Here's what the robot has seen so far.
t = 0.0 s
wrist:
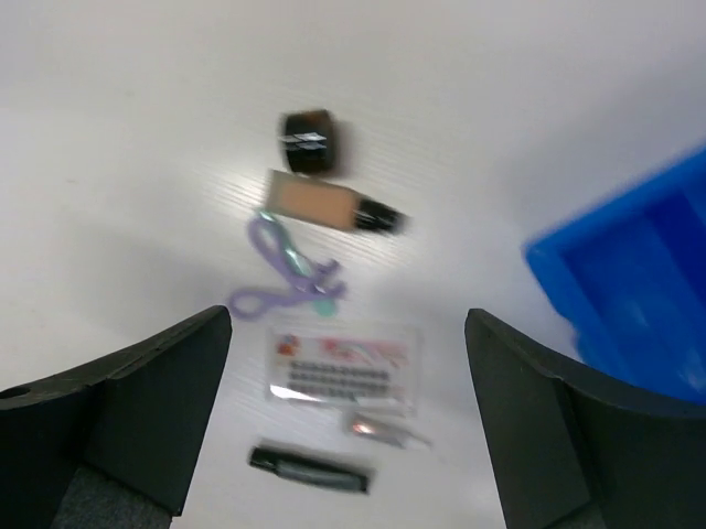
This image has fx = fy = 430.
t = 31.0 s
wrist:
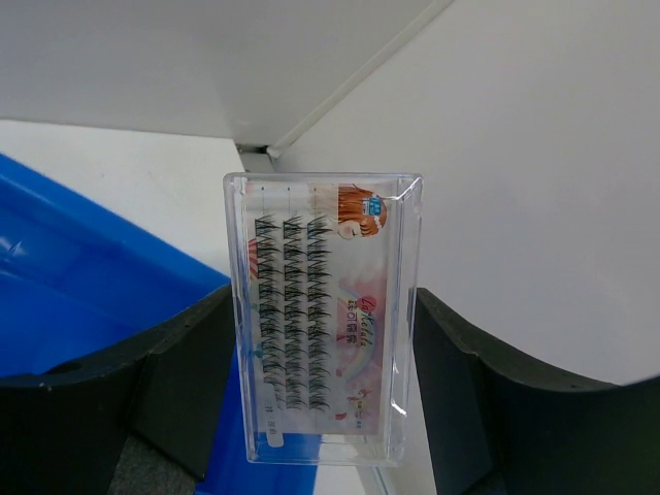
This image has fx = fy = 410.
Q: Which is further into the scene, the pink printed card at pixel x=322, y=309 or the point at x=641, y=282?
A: point at x=641, y=282
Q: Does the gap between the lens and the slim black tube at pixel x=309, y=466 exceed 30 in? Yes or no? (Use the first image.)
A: No
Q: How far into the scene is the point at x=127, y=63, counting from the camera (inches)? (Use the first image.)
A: 14.7
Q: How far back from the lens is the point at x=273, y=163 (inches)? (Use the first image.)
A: 13.7
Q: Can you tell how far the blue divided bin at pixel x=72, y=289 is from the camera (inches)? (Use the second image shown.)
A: 8.8
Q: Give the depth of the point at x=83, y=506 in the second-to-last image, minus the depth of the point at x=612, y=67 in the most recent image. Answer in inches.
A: -6.6
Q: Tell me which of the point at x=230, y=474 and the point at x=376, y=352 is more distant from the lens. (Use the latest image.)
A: point at x=230, y=474
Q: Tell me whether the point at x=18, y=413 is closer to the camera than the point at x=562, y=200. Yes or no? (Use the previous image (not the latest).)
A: Yes
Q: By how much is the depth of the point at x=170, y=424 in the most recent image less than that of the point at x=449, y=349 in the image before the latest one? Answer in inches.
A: 9.3
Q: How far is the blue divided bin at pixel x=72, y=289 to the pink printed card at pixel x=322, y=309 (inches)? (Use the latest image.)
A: 6.4
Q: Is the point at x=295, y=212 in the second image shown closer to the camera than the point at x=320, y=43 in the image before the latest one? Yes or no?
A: Yes
